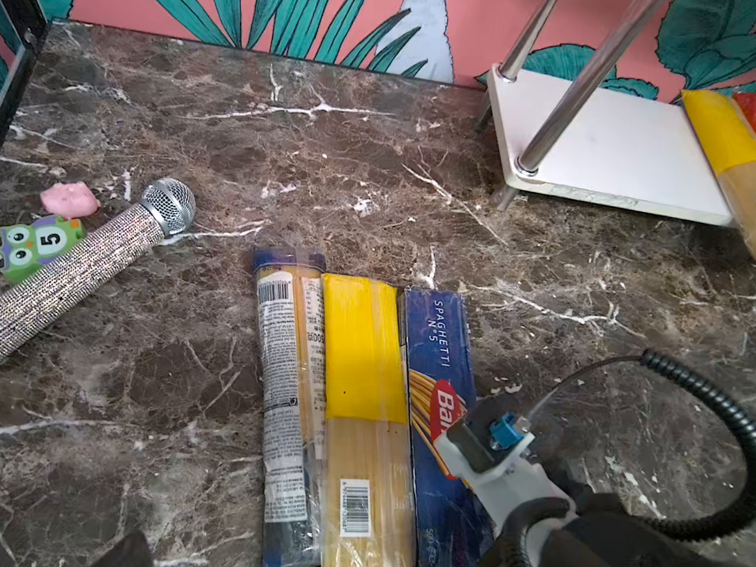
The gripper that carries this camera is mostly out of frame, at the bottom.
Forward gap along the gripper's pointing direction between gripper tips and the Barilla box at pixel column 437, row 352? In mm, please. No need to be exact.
269 millimetres
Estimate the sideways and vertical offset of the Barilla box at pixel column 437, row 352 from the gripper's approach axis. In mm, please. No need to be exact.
right by 95 millimetres, then down by 106 millimetres
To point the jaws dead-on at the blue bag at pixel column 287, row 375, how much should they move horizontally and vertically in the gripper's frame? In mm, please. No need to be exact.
left by 45 millimetres, then down by 104 millimetres
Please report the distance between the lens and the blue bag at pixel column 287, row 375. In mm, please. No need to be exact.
347 millimetres
